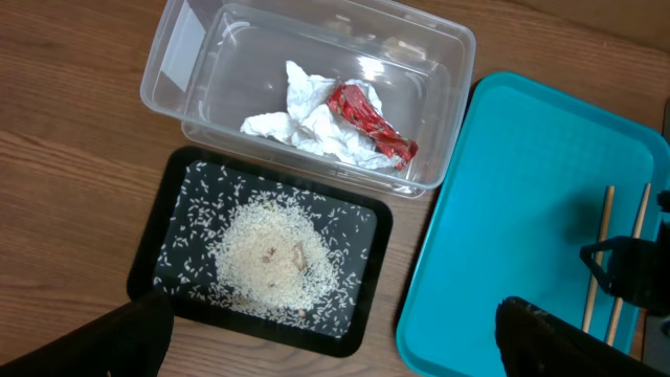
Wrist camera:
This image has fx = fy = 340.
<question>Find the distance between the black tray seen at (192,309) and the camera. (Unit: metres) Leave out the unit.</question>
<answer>0.407</answer>
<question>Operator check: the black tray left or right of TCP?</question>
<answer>left</answer>
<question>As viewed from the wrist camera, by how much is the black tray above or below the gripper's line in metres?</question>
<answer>0.236 down</answer>
